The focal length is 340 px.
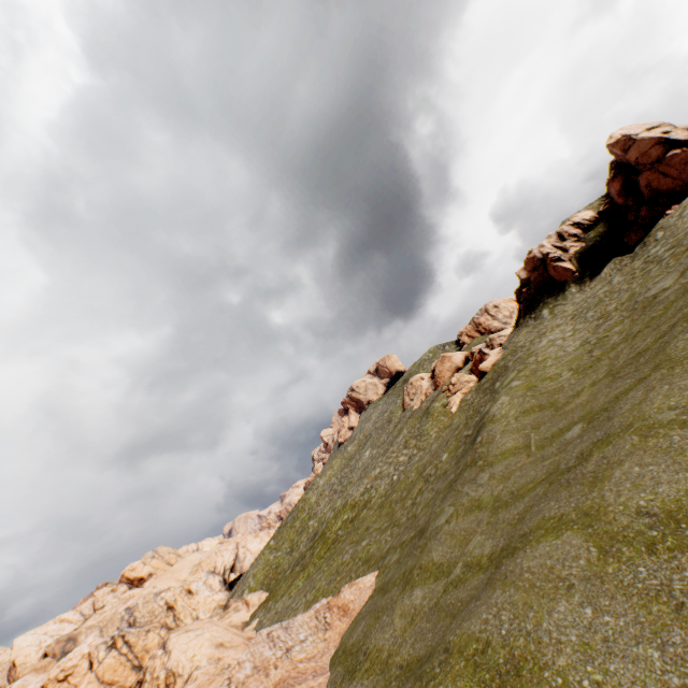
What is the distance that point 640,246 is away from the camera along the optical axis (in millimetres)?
25922

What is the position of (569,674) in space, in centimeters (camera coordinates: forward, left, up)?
(442, -289, -425)

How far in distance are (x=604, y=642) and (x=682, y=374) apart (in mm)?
7042

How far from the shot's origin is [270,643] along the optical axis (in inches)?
595

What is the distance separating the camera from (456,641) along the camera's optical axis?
628 cm

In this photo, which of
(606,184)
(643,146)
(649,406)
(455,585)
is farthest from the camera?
(606,184)

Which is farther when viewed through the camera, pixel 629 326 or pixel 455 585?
pixel 629 326

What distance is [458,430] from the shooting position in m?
31.1

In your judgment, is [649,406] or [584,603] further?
[649,406]

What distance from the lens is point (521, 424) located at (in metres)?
16.6

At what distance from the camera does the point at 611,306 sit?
71.2ft

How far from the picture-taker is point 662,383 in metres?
8.71

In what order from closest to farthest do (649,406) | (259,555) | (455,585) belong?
(649,406)
(455,585)
(259,555)

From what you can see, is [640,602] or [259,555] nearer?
[640,602]

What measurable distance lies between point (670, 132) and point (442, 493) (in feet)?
103

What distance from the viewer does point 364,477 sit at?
63.0 metres

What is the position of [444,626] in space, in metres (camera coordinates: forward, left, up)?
(8.07, -2.36, -6.62)

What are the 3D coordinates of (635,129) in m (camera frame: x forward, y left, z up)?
(27.08, -22.97, 16.88)

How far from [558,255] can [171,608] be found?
84.1m

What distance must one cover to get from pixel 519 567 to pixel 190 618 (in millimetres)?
82217

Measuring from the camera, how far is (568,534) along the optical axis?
21.4 feet

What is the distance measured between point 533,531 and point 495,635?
262cm

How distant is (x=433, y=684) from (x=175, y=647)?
116ft
